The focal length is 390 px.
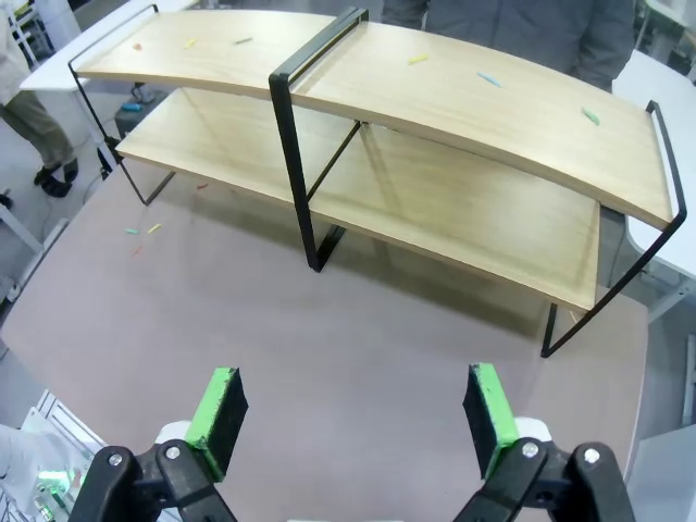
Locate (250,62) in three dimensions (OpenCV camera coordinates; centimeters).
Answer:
(-11.3, -23.7, 40.2)

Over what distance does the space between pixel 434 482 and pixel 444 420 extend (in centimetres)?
9.1

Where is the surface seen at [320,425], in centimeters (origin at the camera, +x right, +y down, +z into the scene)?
(-4.0, 22.1, 52.4)

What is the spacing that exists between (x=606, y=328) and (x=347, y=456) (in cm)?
47.3

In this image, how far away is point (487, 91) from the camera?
0.357 meters

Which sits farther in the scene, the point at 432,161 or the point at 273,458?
the point at 432,161

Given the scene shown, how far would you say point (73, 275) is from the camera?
0.668m

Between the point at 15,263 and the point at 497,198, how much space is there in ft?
8.350

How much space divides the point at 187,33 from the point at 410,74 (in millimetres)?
344

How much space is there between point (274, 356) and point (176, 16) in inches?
22.80

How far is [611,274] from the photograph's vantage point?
1.431 meters

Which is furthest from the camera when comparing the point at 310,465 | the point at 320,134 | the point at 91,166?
the point at 91,166

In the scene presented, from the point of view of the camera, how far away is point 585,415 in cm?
50.0

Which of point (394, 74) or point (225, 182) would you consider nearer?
point (394, 74)

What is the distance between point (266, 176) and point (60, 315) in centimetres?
50.6

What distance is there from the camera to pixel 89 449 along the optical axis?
50.0cm

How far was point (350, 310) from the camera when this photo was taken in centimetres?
61.2

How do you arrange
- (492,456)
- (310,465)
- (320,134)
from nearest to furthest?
(492,456), (310,465), (320,134)

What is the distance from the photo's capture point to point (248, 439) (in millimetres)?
515

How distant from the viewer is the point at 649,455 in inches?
38.42

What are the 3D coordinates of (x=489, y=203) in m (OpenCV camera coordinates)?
(0.192, -0.088, 0.508)

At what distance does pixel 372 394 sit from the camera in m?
0.545

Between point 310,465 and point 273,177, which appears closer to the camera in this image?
point 310,465
